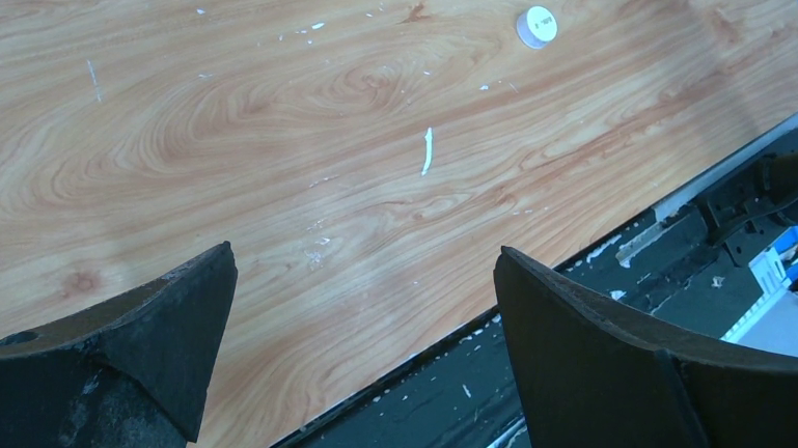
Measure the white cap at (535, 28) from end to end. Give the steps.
Real size ≈ 3.2 cm
Edges: (521, 39), (553, 15)
Apparent size = sqrt((553 - 521)^2 + (39 - 15)^2) = 40 px
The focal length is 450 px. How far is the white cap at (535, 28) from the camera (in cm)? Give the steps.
Depth = focal length * real size / apparent size = 450 * 3.2 / 40 = 36.0 cm
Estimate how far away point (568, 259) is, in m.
0.33
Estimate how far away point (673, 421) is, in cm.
6.5
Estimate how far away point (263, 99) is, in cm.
26.3
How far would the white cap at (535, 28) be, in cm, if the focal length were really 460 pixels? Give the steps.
Depth = focal length * real size / apparent size = 460 * 3.2 / 40 = 36.8 cm
